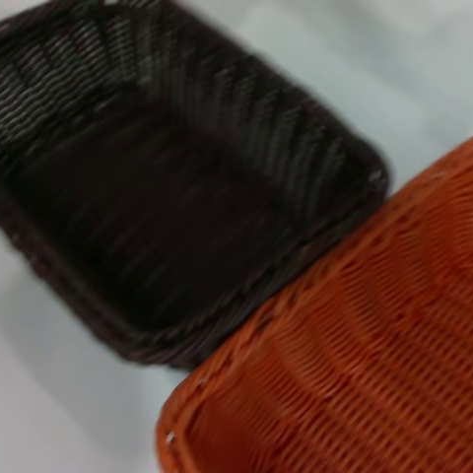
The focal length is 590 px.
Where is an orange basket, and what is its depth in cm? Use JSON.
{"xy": [432, 345], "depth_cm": 38.6}
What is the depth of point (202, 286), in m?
0.427
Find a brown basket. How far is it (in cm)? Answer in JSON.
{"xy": [157, 207], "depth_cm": 46.0}
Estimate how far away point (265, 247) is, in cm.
44.5
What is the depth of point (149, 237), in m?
0.445
